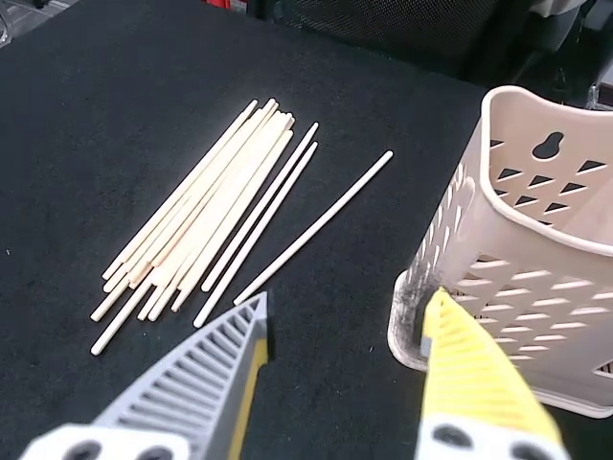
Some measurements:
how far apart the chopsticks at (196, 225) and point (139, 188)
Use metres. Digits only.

0.062

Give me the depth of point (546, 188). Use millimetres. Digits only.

216

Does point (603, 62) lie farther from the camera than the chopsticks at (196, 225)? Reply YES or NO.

YES

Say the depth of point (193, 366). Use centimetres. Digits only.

9.6

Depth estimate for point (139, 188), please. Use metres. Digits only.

0.344

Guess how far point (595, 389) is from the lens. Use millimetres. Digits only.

247

